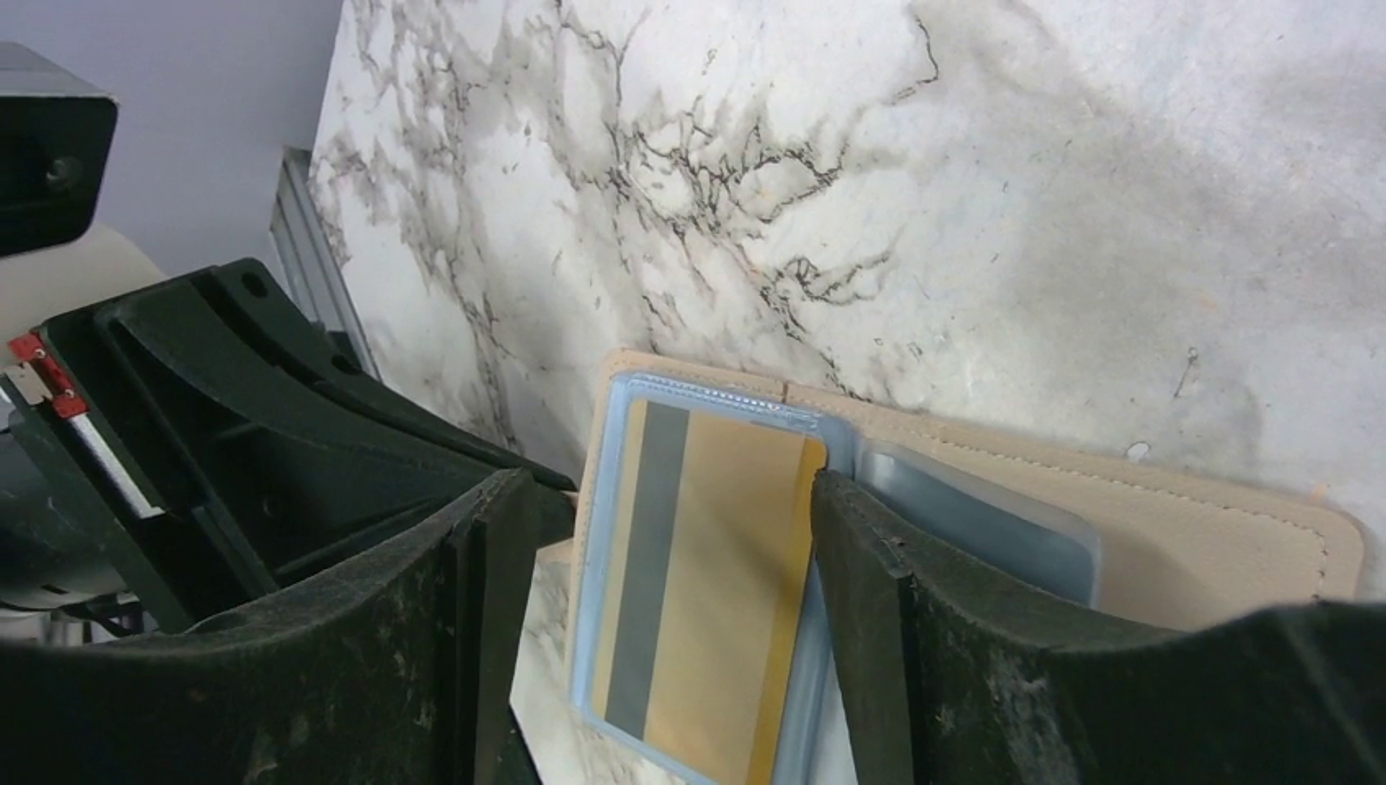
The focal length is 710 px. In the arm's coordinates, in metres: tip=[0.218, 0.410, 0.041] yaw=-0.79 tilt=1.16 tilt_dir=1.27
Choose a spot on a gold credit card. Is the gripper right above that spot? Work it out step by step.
Gold credit card: pixel (710, 538)
Spot straight below the gripper: (734, 483)
Error right in the image ≈ -0.007 m
Error up in the image ≈ -0.013 m
Image right, in the arm's axes = (cos(yaw), sin(yaw)) = (cos(-0.79), sin(-0.79)) = (0.704, -0.710)
Image up, in the arm's axes = (-sin(yaw), cos(yaw)) = (0.710, 0.704)
Move = error right * image right + error up * image up = -0.007 * (0.704, -0.710) + (-0.013) * (0.710, 0.704) = (-0.014, -0.004) m
New position = tip + move = (0.218, 0.410) + (-0.014, -0.004) = (0.204, 0.406) m
Distance to move = sqrt((-0.014)^2 + (-0.004)^2) = 0.015 m
Lined up (within 0.02 m)? 0.015 < 0.02, so yes
